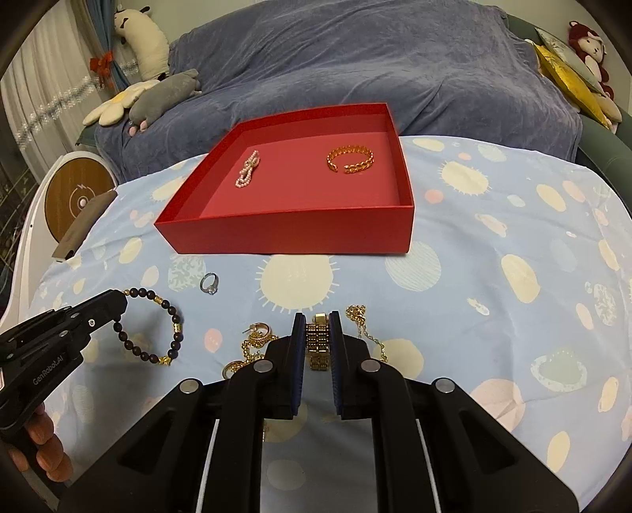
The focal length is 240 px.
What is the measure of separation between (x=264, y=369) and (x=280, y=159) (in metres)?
0.304

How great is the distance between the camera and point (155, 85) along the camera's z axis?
2.637ft

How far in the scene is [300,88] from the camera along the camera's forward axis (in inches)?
25.51

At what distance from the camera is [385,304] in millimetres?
168

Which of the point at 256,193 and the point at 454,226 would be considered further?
the point at 256,193

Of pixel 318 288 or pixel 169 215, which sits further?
pixel 169 215

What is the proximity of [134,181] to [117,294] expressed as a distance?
1.515ft

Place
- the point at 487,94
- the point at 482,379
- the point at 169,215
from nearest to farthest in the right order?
the point at 482,379
the point at 169,215
the point at 487,94

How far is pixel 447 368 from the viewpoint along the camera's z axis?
129 mm

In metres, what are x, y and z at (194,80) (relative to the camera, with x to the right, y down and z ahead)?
(-0.658, -0.949, 0.934)

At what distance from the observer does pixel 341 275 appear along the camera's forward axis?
19.0 cm

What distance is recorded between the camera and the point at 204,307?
191 millimetres

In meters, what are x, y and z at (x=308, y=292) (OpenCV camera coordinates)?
(-0.006, 0.028, 0.185)

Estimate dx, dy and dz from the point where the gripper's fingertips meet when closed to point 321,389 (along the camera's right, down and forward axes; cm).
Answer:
(0.2, 4.8, 0.8)

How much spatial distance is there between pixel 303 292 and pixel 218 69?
1.420 meters

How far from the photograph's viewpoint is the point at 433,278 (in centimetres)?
17.3

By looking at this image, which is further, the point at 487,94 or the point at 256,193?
the point at 487,94

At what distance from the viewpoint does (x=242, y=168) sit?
331 mm

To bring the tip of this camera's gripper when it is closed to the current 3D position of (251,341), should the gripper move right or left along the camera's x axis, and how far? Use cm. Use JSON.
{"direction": "left", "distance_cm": 4.9}

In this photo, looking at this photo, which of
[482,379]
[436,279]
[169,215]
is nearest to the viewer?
[482,379]

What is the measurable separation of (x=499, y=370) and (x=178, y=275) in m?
0.290

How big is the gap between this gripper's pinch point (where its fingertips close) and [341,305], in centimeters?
4.8

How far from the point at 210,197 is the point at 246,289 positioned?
16.6 cm

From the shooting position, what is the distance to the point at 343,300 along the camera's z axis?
17.6cm

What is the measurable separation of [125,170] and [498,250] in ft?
4.541

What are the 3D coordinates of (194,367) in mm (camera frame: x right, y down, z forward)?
(-94, 86, 157)

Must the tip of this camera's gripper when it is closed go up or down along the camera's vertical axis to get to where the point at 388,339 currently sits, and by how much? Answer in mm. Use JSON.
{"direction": "down", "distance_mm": 19}
